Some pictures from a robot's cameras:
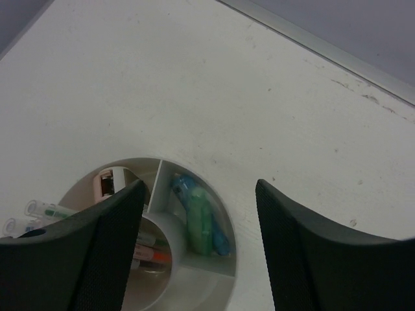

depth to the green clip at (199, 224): 224 millimetres
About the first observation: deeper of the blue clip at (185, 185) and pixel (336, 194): Pixel (336, 194)
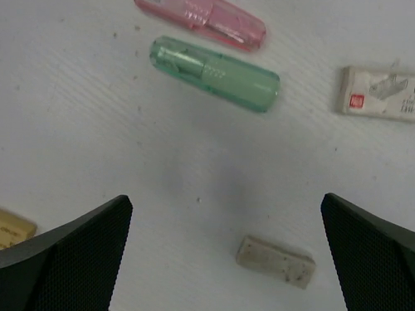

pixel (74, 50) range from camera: 220 millimetres
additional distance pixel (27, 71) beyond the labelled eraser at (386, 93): 33 millimetres
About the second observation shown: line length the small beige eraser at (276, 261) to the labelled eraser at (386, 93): 133 millimetres
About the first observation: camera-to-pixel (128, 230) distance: 117 millimetres
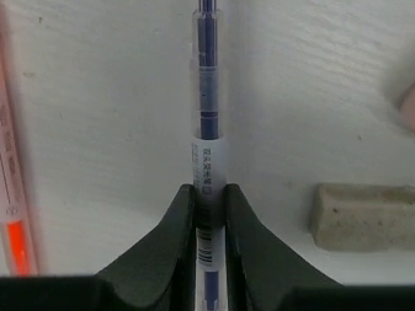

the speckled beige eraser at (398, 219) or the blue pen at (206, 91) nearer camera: The blue pen
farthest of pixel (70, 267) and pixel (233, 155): Pixel (70, 267)
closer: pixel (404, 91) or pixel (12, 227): Pixel (404, 91)
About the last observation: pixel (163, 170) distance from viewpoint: 161 millimetres
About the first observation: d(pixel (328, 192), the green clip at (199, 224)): 155 millimetres
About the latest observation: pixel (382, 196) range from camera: 158 millimetres
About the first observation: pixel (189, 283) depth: 263 millimetres
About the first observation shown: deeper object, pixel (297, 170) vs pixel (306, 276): Pixel (297, 170)
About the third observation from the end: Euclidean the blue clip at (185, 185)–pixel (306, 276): 157 millimetres
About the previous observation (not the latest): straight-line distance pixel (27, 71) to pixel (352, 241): 223 millimetres
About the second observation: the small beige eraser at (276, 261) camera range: 228 millimetres
